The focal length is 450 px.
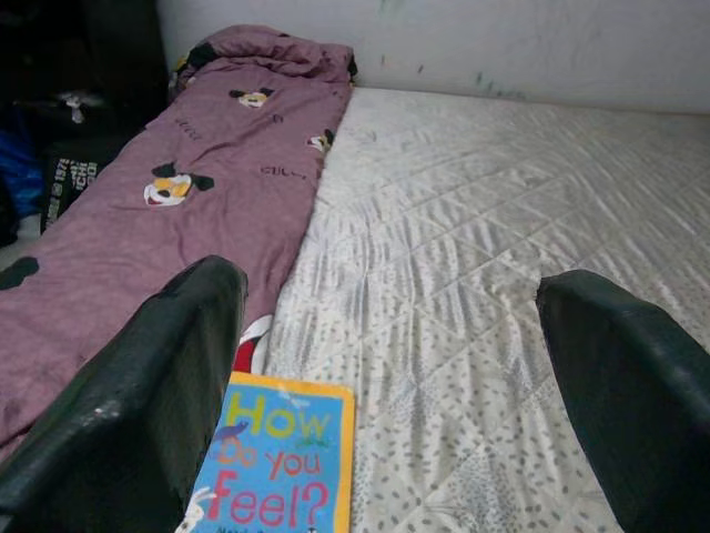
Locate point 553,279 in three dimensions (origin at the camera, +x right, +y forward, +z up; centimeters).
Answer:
(4.4, 10.0, -0.4)

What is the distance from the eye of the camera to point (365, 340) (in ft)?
1.938

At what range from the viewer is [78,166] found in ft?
3.680

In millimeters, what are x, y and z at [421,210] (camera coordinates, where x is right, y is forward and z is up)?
(122, 855, 96)

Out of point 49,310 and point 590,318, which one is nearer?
point 590,318

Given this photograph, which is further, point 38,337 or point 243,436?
point 38,337

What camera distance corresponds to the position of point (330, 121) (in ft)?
3.663

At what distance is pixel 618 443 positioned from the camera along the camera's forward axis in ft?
0.243

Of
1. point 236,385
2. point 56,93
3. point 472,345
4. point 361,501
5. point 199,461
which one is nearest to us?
point 199,461

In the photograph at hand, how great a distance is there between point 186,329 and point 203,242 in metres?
0.673

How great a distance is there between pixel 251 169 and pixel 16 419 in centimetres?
60.3

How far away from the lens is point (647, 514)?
0.068m

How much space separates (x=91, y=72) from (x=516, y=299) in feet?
3.604

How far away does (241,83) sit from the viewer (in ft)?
4.089

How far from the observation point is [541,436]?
0.496 meters

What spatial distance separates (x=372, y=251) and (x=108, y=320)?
1.288 ft

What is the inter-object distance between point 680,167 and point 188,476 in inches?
53.26

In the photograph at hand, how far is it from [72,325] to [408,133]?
863 millimetres

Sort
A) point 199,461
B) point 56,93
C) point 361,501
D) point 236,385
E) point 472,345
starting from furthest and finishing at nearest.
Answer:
point 56,93
point 472,345
point 236,385
point 361,501
point 199,461

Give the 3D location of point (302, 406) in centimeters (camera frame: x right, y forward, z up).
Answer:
(-6.0, 49.6, -16.0)

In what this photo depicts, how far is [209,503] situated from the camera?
0.406m

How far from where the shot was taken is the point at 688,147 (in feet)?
4.018

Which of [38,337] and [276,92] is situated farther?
[276,92]
